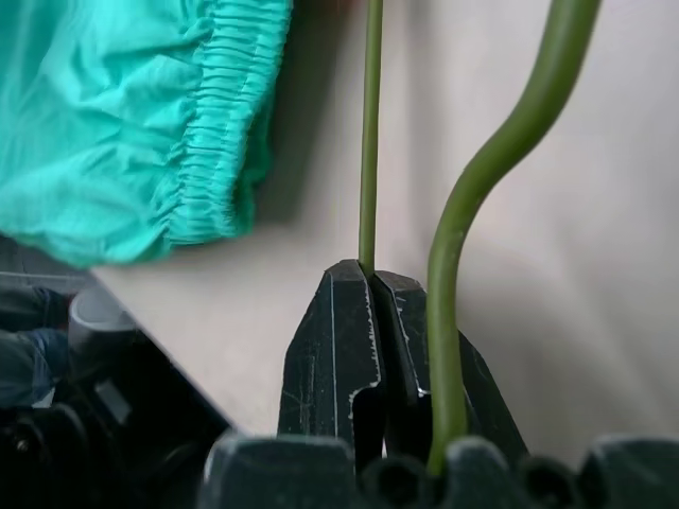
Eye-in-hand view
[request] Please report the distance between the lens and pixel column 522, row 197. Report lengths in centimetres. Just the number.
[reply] 9.8
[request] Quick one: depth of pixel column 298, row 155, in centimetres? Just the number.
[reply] 12.4
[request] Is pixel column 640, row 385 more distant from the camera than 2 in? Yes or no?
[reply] Yes.
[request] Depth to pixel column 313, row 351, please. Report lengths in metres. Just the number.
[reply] 0.066
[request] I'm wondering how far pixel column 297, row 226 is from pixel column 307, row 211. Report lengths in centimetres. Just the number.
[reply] 0.6
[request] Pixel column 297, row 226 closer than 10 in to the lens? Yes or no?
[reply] Yes.
